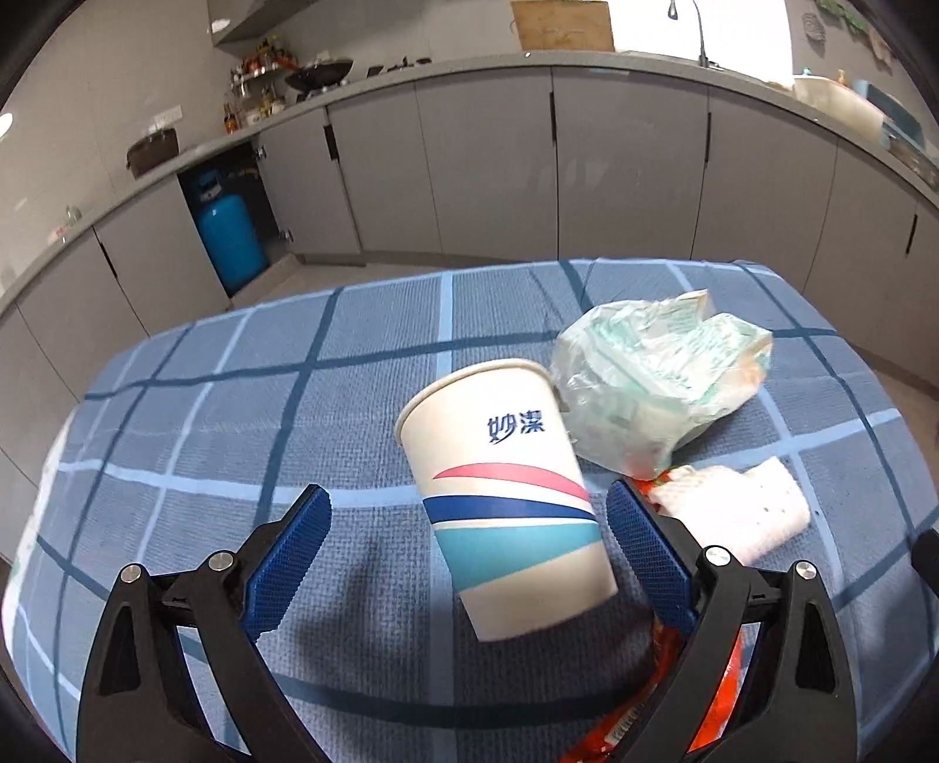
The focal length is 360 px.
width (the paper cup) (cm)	5.3
